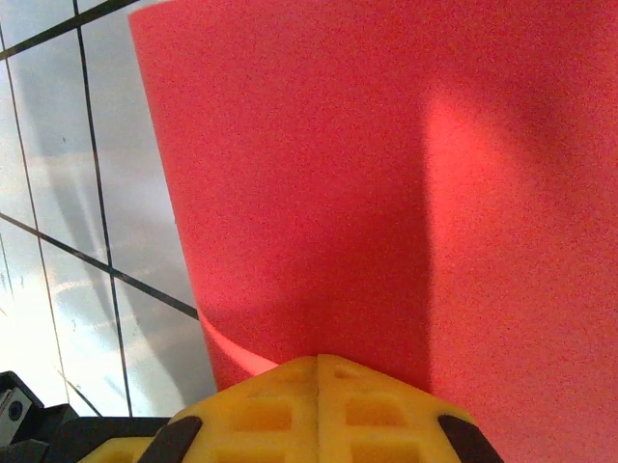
### At what distance from the camera does the red sheet at <386, 174> appear?
~7 centimeters.

### What's the distance from my viewpoint to the point at <309, 381>?
~8 centimeters.

### Any idea how far the point at <211, 277> is from the red sheet at <386, 174>?
~7 centimeters.

### Camera-to-point at <465, 199> range?
~6 centimeters.

